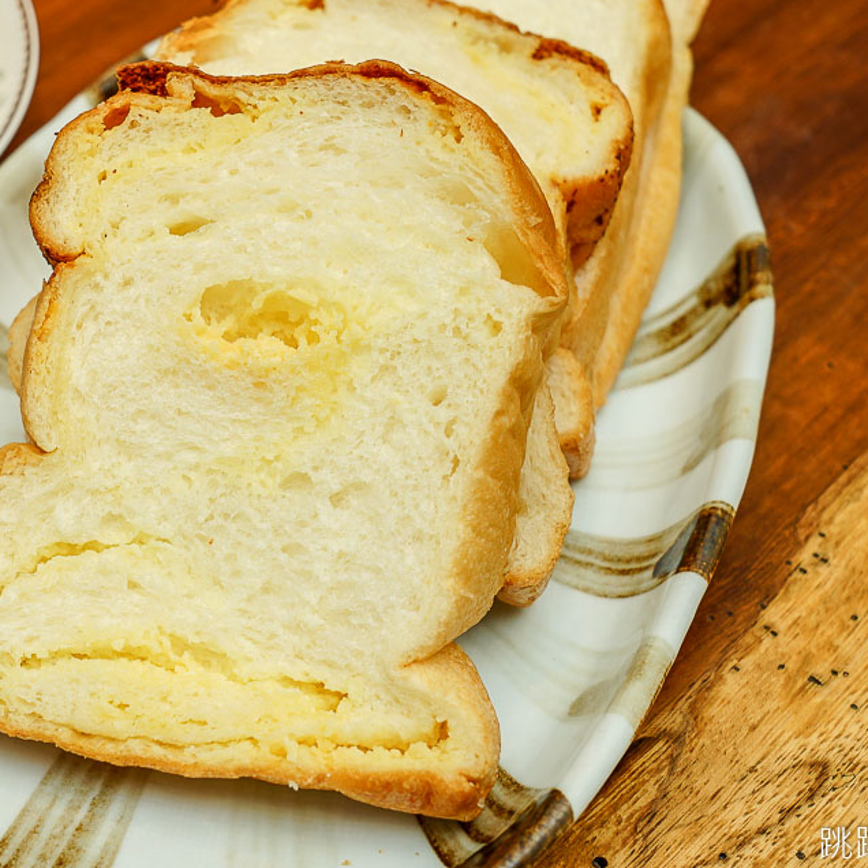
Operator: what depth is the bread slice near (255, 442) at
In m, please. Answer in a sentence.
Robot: Judging by eye, the bread slice near (255, 442) is 0.353 metres from the camera.
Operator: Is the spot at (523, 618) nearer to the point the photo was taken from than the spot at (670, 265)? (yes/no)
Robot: yes
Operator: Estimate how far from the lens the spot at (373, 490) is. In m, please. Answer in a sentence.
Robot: Judging by eye, the spot at (373, 490) is 0.349 metres from the camera.
